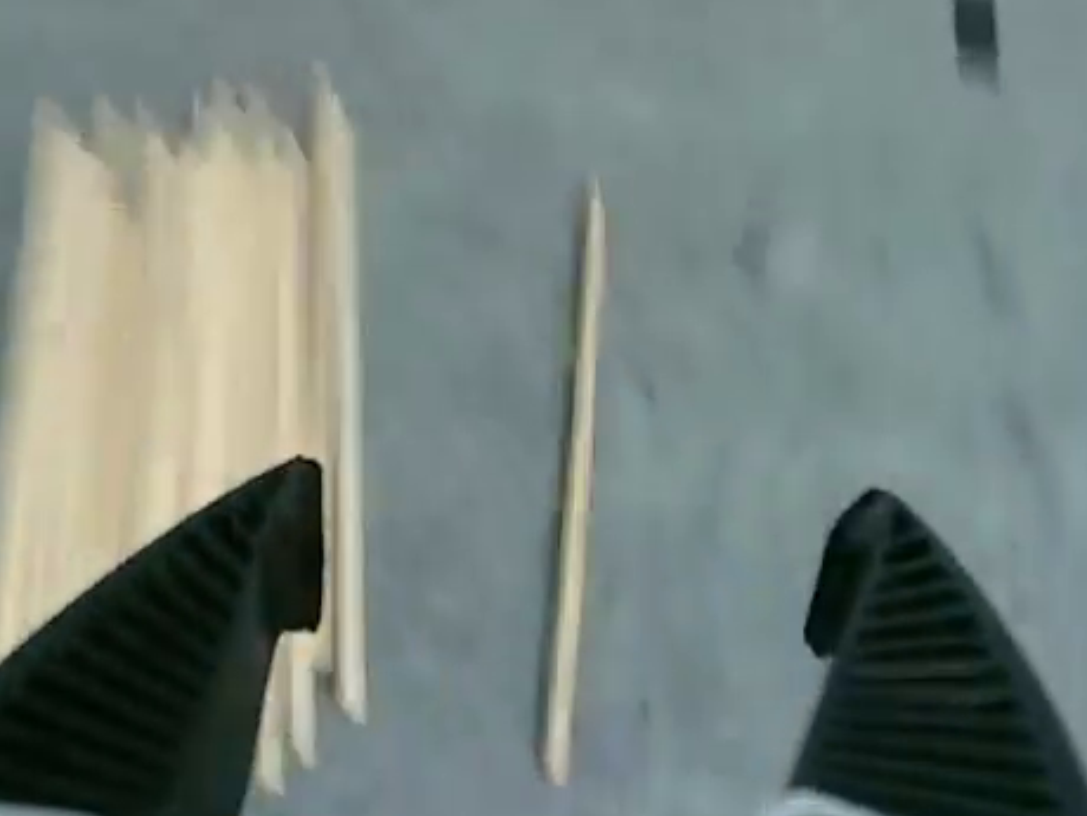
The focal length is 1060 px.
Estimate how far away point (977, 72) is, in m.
0.428
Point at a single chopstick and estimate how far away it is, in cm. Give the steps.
Pixel: (584, 363)
Endpoints: (554, 781), (601, 196)
Size in the image = sqrt((601 - 554)^2 + (781 - 196)^2) = 587 px
Real size: about 18.6 cm
Distance = focal length * real size / size in the image = 1060 * 18.6 / 587 = 33.6 cm
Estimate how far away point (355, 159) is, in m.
0.356
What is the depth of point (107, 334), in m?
0.317
